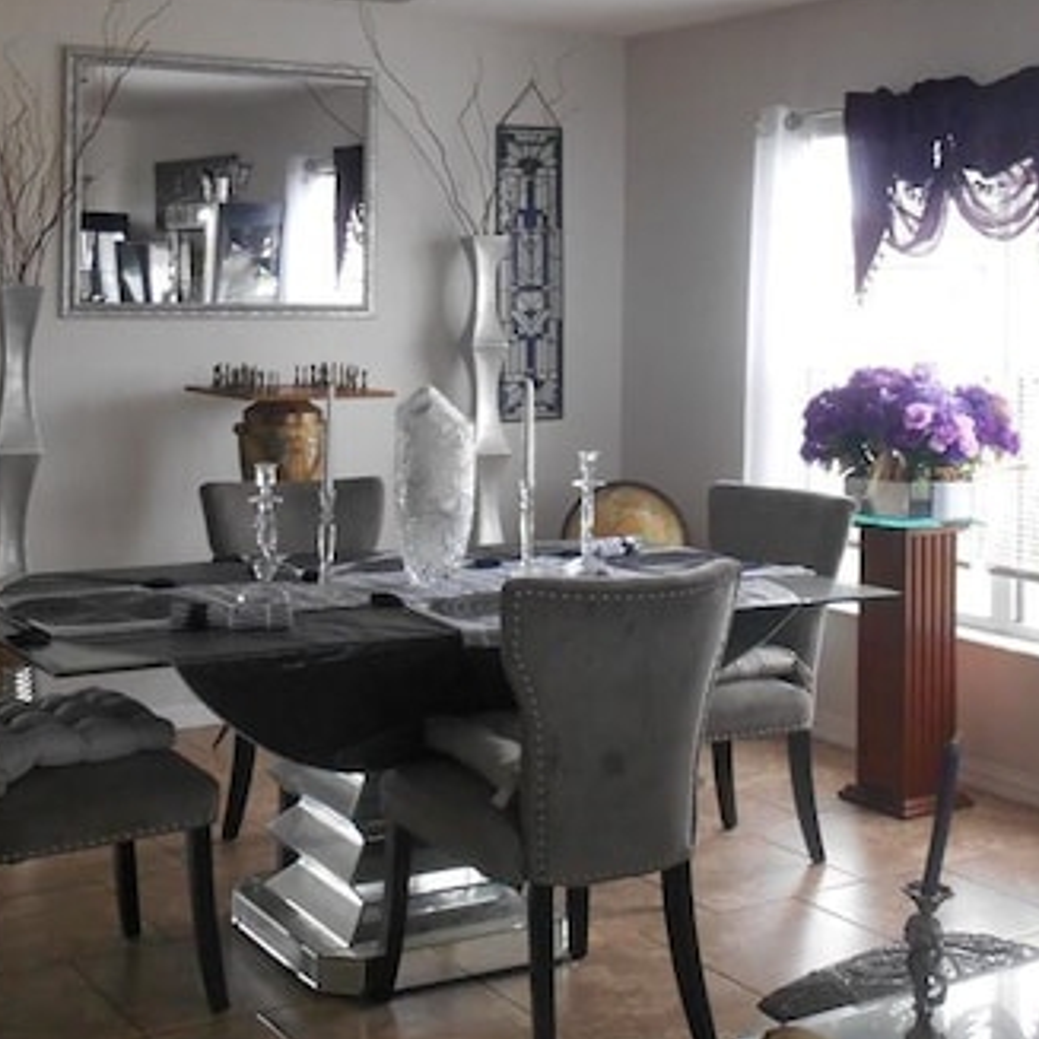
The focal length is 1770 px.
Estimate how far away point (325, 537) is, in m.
4.072
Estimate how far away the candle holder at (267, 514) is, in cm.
391.2
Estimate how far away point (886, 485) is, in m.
4.949
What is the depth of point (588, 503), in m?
4.238
